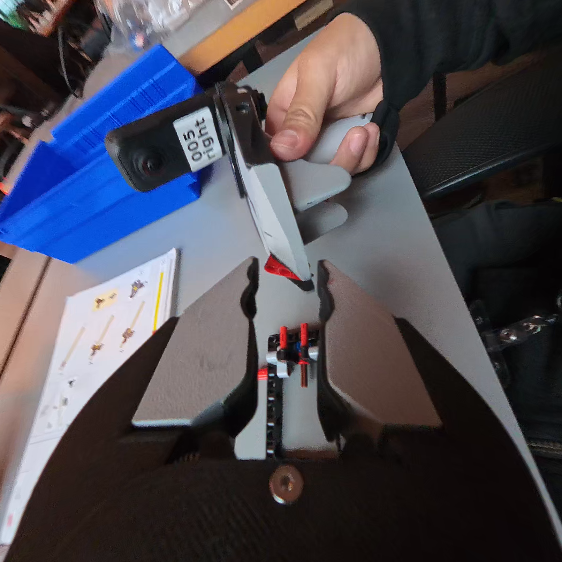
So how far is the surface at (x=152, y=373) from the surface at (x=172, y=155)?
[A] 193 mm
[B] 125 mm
A
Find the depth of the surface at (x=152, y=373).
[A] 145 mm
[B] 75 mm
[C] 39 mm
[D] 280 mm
B
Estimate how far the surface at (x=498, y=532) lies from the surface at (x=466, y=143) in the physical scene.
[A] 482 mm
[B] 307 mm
B
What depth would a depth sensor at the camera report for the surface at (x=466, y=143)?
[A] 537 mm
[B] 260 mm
B
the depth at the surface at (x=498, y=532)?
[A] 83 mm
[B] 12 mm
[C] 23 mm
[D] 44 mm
D
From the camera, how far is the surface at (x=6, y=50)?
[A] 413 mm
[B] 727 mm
B
